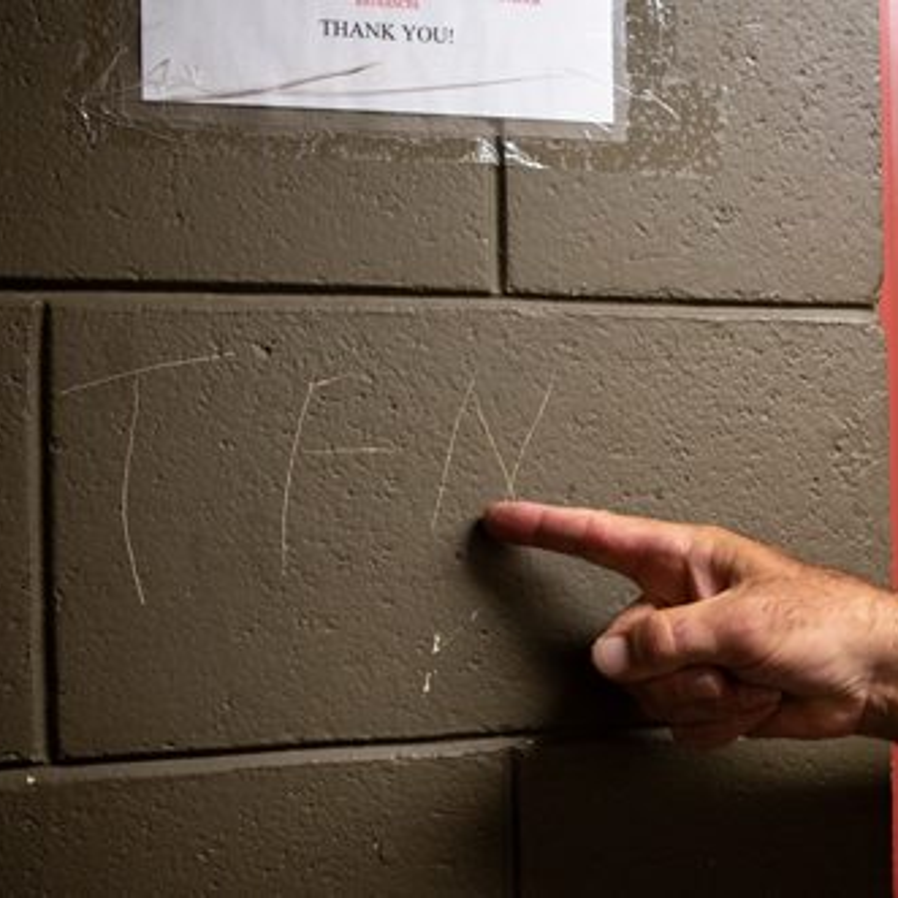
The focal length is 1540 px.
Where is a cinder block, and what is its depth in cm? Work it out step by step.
Pixel: (378, 500)
Edge pixels: (61, 565), (883, 411)
Span in the image = sqrt((883 - 61)**2 + (565 - 411)**2) = 836 px
True span ~ 39.0 cm
Depth = focal length * true span / span in the image = 1540 * 39.0 / 836 = 71.8 cm
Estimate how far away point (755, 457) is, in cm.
76.0
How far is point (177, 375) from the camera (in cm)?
69.7
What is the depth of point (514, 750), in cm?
73.0
